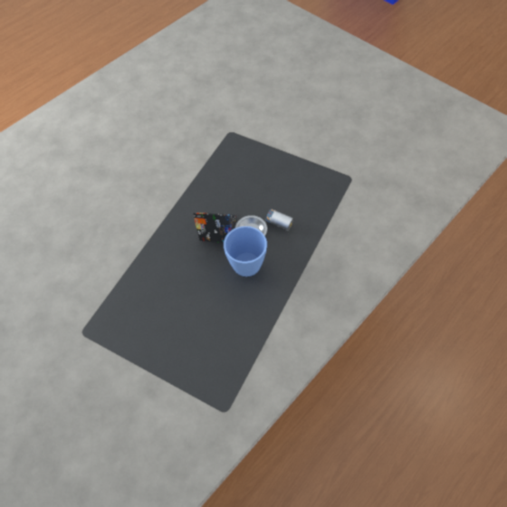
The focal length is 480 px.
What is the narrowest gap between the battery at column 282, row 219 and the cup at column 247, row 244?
8.6 cm
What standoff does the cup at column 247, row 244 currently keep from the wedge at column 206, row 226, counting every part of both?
2.1 cm
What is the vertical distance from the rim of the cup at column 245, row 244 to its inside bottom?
9.0 cm
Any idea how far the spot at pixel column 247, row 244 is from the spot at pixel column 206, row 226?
10.6 cm
